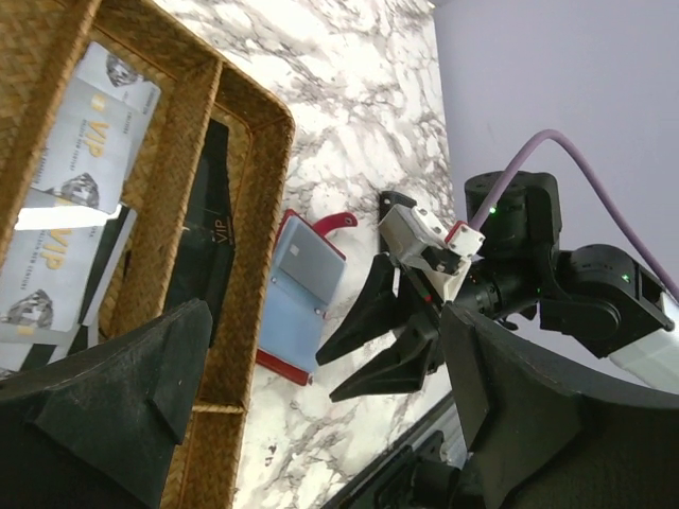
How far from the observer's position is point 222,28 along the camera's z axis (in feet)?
1.269

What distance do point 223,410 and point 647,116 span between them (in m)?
0.732

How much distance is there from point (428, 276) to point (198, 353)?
20.9 cm

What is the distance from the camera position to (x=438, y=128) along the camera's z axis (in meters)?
0.767

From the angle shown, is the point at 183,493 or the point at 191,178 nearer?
the point at 191,178

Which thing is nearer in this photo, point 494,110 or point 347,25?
point 347,25

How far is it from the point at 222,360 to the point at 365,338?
5.21 inches

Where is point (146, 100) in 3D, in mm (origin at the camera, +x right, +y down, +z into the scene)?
(-151, -123, 318)

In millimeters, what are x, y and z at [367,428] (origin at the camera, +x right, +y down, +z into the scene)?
(31, 215, 527)

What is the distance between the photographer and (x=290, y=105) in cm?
45.4

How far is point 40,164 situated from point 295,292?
0.778 ft

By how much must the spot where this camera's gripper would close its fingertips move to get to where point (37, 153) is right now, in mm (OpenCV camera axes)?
(-152, -74, 65)

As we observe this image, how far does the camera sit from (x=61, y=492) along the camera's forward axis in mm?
73

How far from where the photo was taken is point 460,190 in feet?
2.677

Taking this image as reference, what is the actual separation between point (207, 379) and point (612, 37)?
76.5cm

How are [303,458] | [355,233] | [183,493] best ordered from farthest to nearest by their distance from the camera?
[355,233], [303,458], [183,493]

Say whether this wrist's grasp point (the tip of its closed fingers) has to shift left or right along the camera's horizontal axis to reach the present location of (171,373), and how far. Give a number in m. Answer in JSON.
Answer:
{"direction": "left", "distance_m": 0.042}

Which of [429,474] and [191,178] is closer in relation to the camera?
[191,178]

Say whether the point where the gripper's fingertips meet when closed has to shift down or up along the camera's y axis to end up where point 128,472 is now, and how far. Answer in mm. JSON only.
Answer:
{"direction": "down", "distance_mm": 30}

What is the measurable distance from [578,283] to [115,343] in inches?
12.53

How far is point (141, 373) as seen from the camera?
0.100 meters

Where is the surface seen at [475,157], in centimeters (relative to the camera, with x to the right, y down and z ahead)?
(25.7, -19.8, 80.3)

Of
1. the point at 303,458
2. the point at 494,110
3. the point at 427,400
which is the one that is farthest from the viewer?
the point at 494,110

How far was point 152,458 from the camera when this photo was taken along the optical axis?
0.105 metres

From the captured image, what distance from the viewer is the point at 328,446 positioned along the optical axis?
0.468 metres

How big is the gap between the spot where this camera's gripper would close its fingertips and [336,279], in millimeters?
324

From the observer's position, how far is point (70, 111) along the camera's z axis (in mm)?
273
